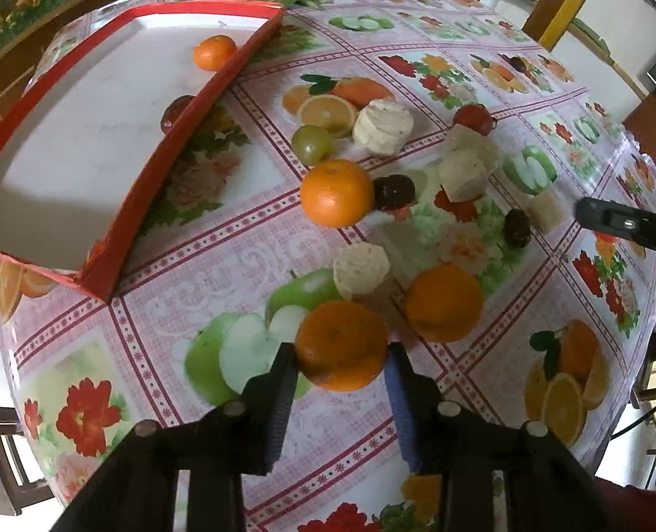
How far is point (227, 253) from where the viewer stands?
14.0 cm

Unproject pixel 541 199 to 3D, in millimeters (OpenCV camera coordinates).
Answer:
(164, -52, 186)

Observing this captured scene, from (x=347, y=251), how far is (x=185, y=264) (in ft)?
0.254

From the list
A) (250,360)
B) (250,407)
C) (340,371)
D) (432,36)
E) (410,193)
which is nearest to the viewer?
(250,407)

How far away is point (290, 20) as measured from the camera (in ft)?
0.815

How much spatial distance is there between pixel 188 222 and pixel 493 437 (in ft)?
0.513

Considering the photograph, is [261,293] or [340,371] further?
[261,293]

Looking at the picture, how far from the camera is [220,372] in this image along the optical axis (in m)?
0.118

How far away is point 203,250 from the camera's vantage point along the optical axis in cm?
13.8

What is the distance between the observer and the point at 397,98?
0.208m

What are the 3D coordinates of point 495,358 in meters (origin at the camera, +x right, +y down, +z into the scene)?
(0.088, 0.049, 0.136)

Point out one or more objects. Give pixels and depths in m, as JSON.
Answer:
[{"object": "orange", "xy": [342, 345], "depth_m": 0.102}, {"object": "red tray", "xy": [113, 238], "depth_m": 0.100}]

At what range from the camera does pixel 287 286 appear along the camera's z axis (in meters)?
0.139

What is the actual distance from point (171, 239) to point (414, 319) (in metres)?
0.122

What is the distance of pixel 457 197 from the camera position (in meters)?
0.166

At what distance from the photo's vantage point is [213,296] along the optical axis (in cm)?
13.1

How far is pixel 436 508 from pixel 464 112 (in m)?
0.246

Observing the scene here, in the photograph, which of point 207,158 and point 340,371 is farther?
point 207,158
